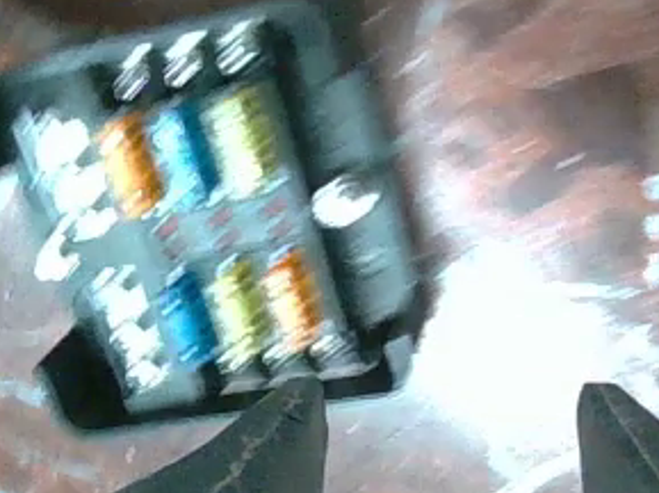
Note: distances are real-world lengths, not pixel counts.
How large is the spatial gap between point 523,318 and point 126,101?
0.10 meters

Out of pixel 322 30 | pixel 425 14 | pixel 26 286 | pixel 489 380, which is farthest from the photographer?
pixel 26 286

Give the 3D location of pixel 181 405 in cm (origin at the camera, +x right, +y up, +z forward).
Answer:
(-3.4, -3.7, 21.3)

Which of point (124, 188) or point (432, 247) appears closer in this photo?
point (124, 188)

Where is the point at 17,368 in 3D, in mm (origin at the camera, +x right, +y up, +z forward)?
(-85, -34, 258)

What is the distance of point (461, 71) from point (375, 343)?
0.06 metres

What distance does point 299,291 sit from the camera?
0.636 ft

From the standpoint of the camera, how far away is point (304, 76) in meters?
0.19

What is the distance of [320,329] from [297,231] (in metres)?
0.02

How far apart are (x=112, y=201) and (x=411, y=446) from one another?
98 mm

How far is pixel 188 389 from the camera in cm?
21.2

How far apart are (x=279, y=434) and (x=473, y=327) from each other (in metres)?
0.11

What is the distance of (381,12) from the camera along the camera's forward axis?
0.20 meters

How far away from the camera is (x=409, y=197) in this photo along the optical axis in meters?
0.21

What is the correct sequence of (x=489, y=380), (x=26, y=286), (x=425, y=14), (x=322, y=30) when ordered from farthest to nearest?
(x=26, y=286) → (x=489, y=380) → (x=425, y=14) → (x=322, y=30)

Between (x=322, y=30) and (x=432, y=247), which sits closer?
(x=322, y=30)

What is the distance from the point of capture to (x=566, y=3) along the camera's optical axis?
0.609 feet

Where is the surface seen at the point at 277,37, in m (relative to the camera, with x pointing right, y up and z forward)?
(-0.010, 0.041, 0.183)

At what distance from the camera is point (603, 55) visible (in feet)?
0.61

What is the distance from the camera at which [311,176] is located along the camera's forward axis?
0.631ft

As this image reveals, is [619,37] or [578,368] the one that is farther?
[578,368]

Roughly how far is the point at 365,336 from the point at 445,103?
5.5 cm

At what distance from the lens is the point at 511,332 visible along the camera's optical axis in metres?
0.21
